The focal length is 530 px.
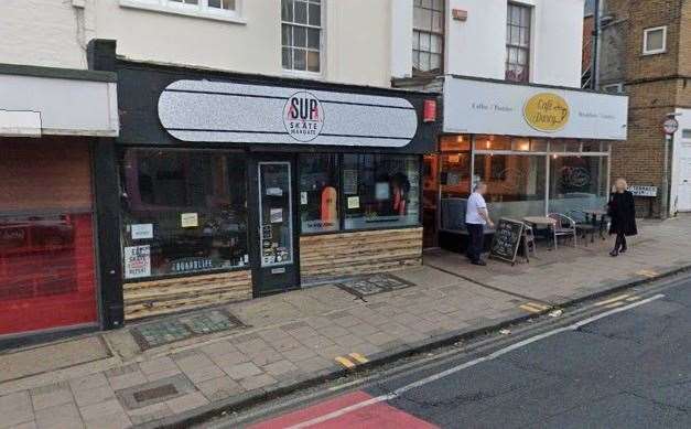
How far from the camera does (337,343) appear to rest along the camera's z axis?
21.7ft

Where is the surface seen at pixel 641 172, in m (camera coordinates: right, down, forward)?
(9.74, -1.38, 17.41)

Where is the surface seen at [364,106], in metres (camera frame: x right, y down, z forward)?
(0.33, -1.88, 9.21)

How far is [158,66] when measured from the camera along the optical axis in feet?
23.6

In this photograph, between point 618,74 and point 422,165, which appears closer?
point 422,165

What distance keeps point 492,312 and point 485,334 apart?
0.74 m

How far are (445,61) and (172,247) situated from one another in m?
7.07

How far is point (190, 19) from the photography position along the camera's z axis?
811 cm

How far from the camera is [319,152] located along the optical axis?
9109 millimetres

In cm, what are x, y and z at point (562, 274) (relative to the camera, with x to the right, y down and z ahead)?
(405, 111, 987)

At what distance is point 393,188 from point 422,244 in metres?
1.73

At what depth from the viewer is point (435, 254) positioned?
1155 centimetres

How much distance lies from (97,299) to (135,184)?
1.64 m

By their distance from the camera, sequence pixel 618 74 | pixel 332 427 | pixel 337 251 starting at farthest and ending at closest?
1. pixel 618 74
2. pixel 337 251
3. pixel 332 427

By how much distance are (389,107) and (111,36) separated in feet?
15.2

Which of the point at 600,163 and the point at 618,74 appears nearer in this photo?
the point at 600,163

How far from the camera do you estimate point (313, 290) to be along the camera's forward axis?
891 cm

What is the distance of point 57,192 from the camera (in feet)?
22.5

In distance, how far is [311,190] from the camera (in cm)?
921

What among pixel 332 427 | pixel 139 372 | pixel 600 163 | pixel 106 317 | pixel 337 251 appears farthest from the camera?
pixel 600 163

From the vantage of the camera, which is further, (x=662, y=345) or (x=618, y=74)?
(x=618, y=74)

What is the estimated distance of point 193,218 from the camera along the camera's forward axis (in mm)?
7961

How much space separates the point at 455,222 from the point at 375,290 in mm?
3583
